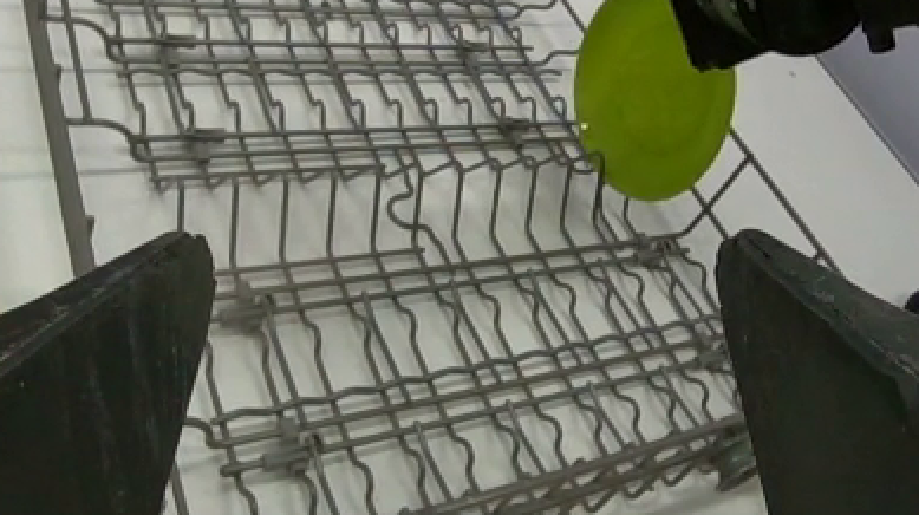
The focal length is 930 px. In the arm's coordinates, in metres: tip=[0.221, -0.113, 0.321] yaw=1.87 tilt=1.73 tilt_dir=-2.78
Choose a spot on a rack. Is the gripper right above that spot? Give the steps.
Rack: at (464, 348)
Spot straight below the gripper: below the picture
Gap right in the picture: about 0.106 m
Gap up in the picture: about 0.219 m
Picture right, in the arm's axes = (cos(yaw), sin(yaw)) = (cos(1.87), sin(1.87)) = (-0.295, 0.956)
Picture up, in the arm's axes = (-sin(yaw), cos(yaw)) = (-0.956, -0.295)
Move = gap right * picture right + gap up * picture up = 0.106 * (-0.295, 0.956) + 0.219 * (-0.956, -0.295) = (-0.241, 0.037) m
Target = tip + move = (0.221, -0.113) + (-0.241, 0.037) = (-0.020, -0.076) m
Distance to move = sqrt((-0.241)^2 + 0.037^2) = 0.244 m
Lined up (within 0.02 m)? 0.244 >= 0.02, so no
